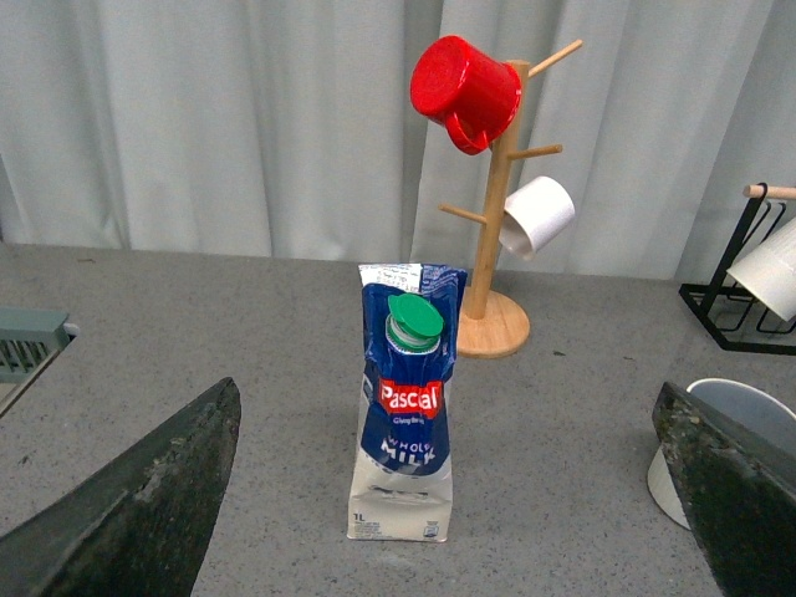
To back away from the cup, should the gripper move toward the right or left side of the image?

left

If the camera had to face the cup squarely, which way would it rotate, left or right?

right

